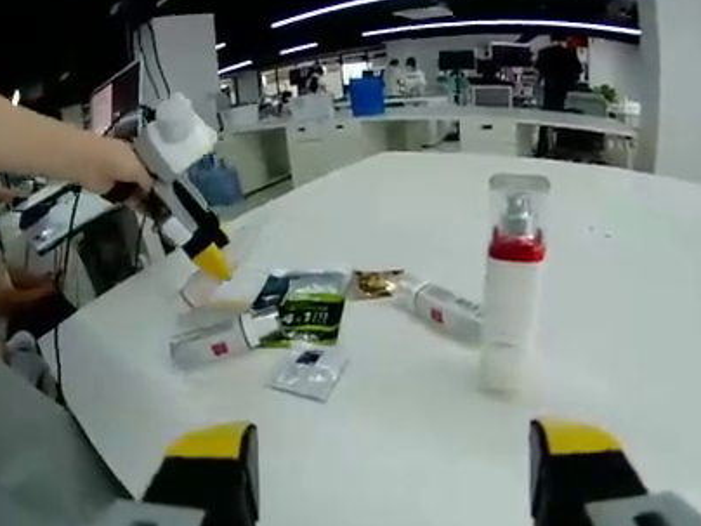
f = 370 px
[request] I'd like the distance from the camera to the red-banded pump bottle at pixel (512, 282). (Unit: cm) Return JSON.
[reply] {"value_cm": 21.4}
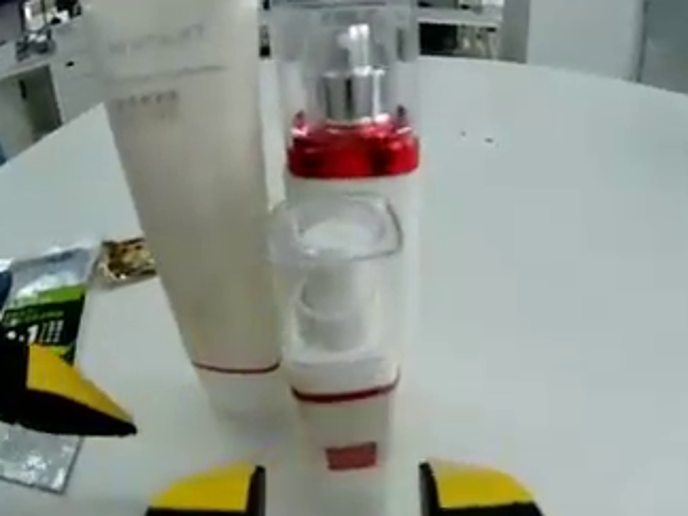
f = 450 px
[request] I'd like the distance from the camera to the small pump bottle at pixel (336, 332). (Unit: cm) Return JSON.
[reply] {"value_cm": 9.7}
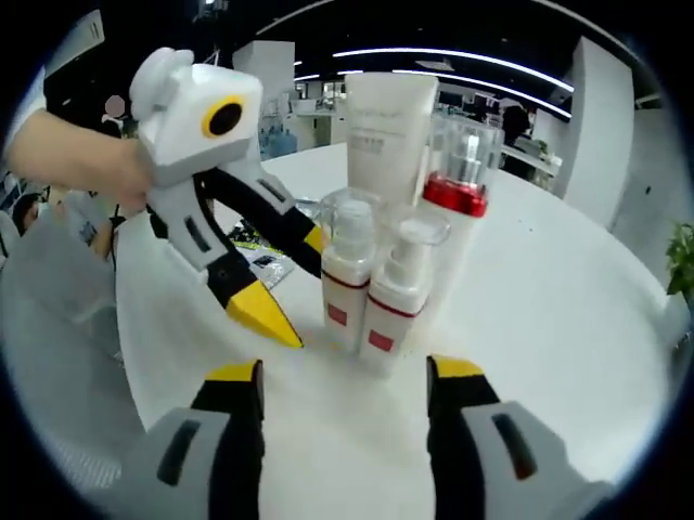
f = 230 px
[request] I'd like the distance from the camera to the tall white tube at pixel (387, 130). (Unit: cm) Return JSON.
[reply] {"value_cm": 11.2}
